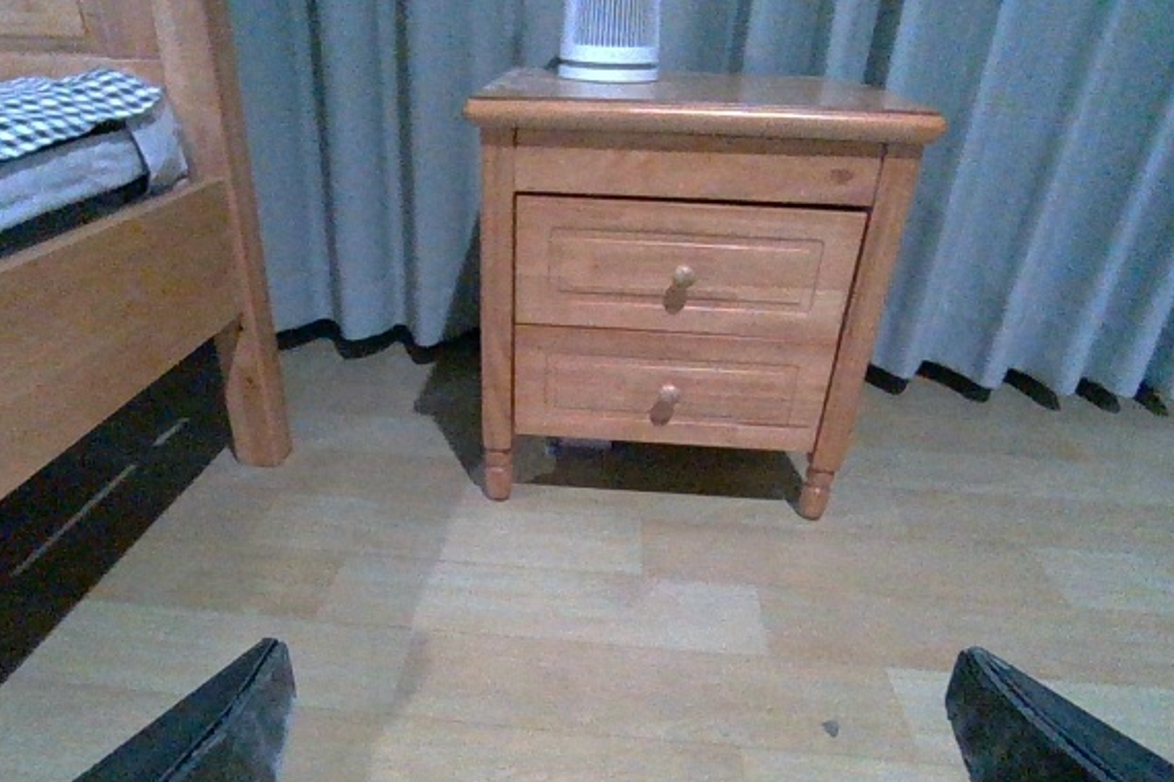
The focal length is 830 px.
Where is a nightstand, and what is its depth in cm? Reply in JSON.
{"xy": [693, 229], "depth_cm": 87.2}
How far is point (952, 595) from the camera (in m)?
0.937
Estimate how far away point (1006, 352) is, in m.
1.302
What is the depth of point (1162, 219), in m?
1.162
